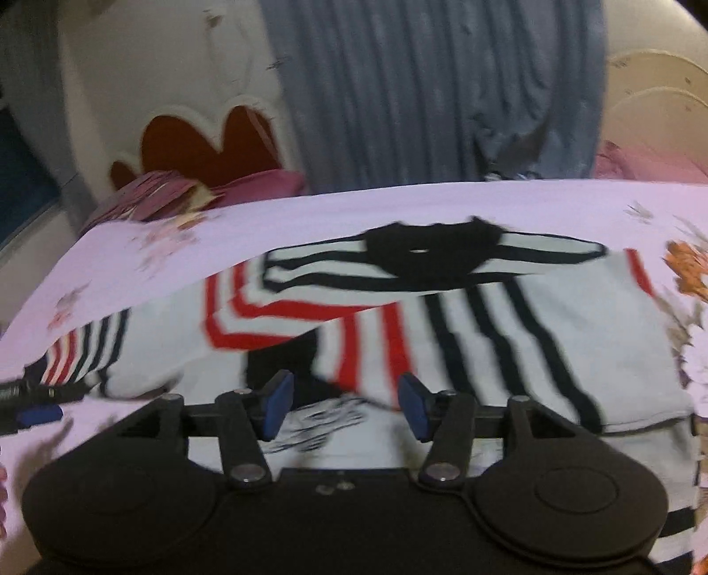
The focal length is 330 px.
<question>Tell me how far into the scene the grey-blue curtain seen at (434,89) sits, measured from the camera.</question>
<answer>~114.6 cm</answer>
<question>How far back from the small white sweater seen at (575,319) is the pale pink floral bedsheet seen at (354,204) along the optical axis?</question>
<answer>~25.0 cm</answer>
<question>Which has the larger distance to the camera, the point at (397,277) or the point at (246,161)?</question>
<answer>the point at (246,161)</answer>
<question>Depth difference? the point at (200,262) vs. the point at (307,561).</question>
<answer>~40.3 cm</answer>
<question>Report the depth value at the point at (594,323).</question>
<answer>~20.9 cm</answer>
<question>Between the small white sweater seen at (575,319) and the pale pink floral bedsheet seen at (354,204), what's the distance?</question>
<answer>~34.2 cm</answer>
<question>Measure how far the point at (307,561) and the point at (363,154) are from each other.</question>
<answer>~155.2 cm</answer>
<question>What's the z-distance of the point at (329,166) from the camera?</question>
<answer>~148.1 cm</answer>
